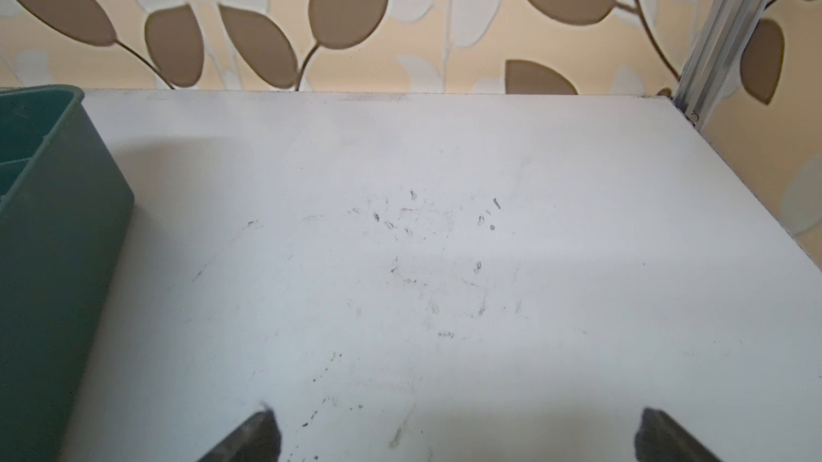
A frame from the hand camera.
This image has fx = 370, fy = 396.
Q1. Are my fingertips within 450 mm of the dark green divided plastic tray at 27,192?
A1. yes

